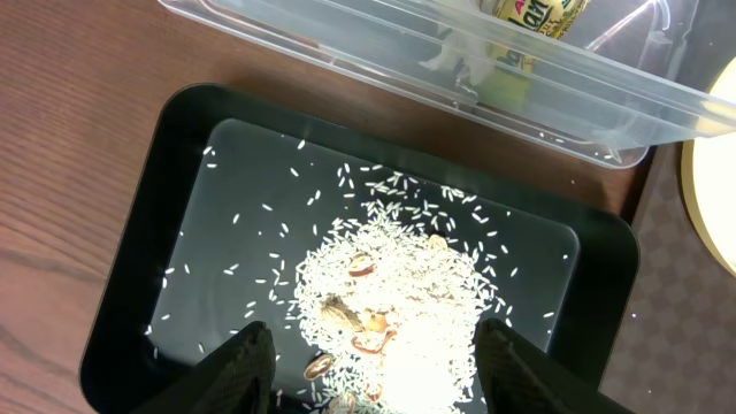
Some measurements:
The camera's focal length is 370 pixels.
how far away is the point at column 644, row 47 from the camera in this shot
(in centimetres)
24.0 centimetres
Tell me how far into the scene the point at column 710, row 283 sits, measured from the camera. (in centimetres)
24.0 centimetres
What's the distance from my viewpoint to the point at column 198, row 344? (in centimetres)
23.5 centimetres
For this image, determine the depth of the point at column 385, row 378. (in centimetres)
23.5 centimetres
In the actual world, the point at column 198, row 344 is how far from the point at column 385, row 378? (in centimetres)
12.1 centimetres
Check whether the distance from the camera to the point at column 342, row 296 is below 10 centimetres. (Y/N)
N
